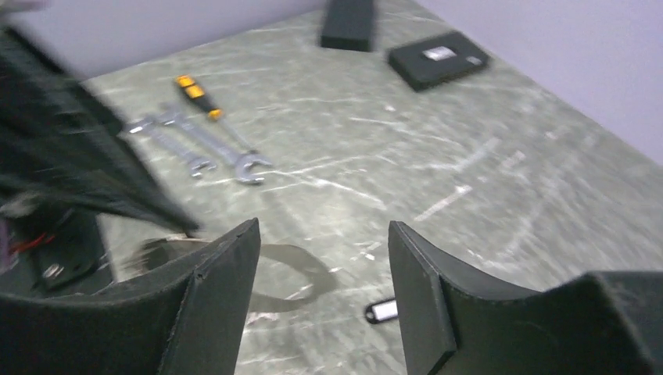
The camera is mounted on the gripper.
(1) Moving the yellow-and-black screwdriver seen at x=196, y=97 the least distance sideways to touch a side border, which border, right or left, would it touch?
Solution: Left
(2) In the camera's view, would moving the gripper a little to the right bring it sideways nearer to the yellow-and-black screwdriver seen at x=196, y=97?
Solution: No
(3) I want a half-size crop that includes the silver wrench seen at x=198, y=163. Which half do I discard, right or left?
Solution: Right
